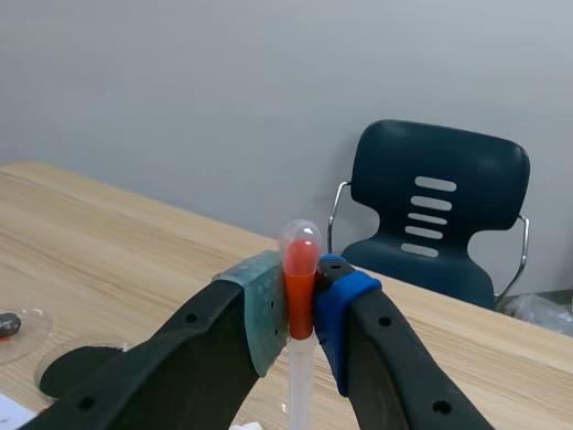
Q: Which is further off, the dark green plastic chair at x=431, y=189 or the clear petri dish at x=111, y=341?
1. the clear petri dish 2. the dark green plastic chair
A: 2.
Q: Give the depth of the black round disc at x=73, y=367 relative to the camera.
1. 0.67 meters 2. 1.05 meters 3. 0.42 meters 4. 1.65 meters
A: 3.
